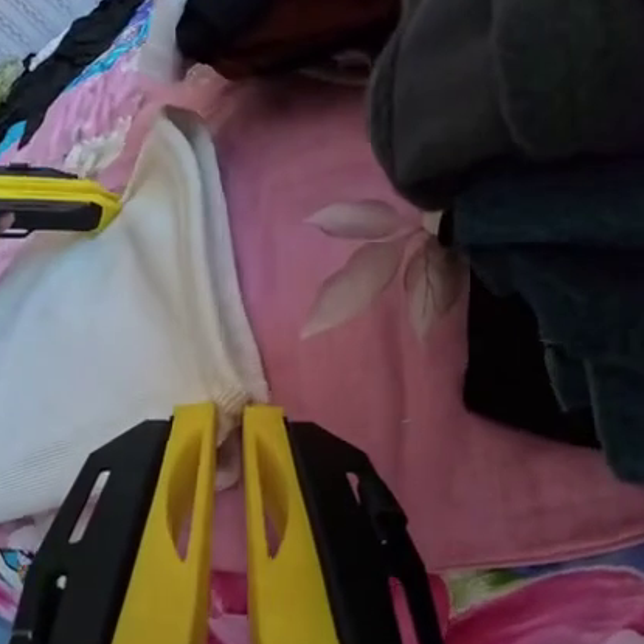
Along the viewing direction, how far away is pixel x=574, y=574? 13.4 cm from the camera.
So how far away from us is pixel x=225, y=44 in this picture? Somewhere near 22.6 cm.
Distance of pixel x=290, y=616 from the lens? Close to 6.0 cm.
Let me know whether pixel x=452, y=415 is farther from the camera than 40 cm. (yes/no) no
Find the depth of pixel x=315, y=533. About 7.6 cm from the camera.
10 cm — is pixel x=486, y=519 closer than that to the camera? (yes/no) no
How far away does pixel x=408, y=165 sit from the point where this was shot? About 9.5 cm from the camera.
